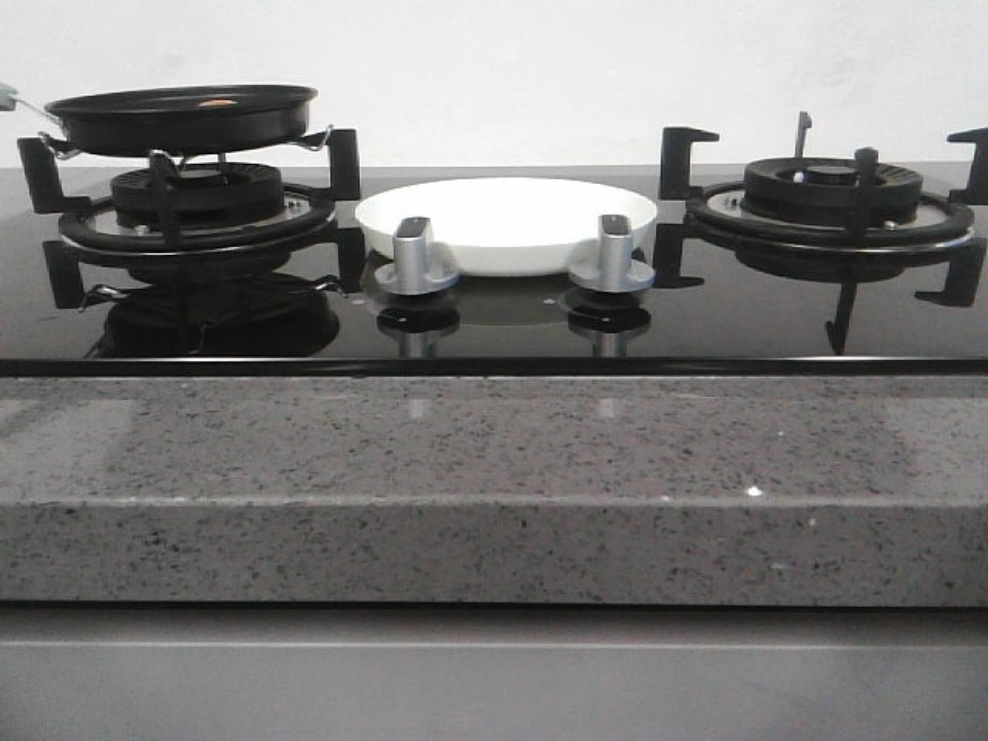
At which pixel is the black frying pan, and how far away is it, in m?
(153, 119), 0.429 m
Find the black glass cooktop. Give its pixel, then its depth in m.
(468, 272), 0.397 m
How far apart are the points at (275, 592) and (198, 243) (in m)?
0.28
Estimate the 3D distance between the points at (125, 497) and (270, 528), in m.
0.05
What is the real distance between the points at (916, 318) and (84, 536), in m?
0.85
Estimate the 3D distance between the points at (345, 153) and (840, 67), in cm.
51.7
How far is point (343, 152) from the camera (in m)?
0.53
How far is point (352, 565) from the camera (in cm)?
24.2
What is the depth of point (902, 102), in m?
0.76
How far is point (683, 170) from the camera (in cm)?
53.0
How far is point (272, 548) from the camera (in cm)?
24.0
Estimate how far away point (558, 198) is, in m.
0.54
